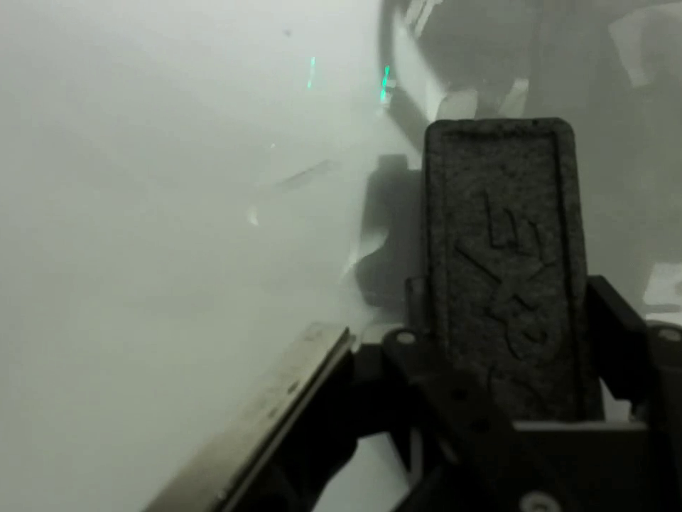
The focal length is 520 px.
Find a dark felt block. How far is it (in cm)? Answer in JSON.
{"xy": [501, 182], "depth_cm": 16.6}
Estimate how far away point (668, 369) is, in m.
0.105
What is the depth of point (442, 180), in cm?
16.4
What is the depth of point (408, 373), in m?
0.105
